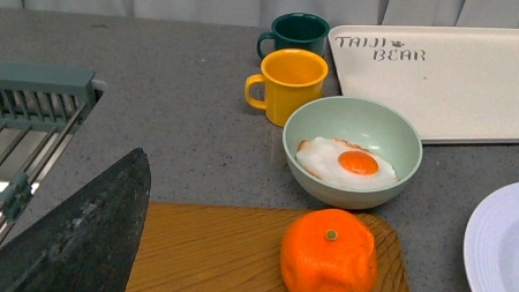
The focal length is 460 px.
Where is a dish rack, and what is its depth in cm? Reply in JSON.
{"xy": [2, 121], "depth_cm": 62.5}
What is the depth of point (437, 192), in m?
0.481
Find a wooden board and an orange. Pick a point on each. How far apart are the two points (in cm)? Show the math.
Wooden board: pixel (205, 287), depth ~ 36.3 cm
Orange: pixel (328, 247), depth ~ 33.3 cm
Difference across the image ~ 10.4 cm
Depth difference = 36.3 - 33.3 = 3.0 cm
Total distance = sqrt(difference across the image**2 + depth difference**2) = sqrt(10.4**2 + 3.0**2) = 10.8 cm
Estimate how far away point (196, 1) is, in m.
0.750
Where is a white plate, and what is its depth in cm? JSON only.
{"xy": [512, 271], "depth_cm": 38.7}
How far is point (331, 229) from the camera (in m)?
0.345
